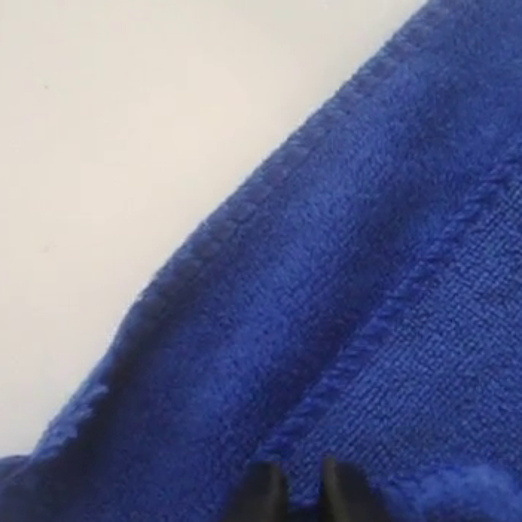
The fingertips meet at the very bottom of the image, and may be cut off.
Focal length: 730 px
To face the blue towel at [488, 286] head-on, the hand should translate 1.3 in right and 1.2 in up.
In the gripper's forward direction, the gap from the tips to the blue towel at [488, 286] measures 1.0 in.
